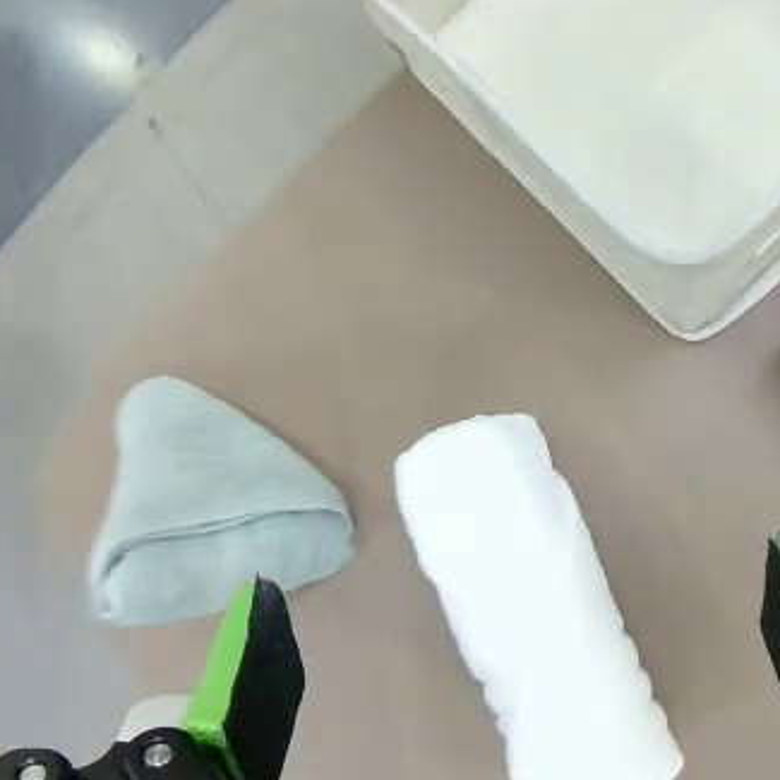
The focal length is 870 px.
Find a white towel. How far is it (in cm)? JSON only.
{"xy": [493, 519], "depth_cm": 42.1}
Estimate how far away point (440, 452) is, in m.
0.438
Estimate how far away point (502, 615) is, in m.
0.409
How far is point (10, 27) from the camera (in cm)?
206.1
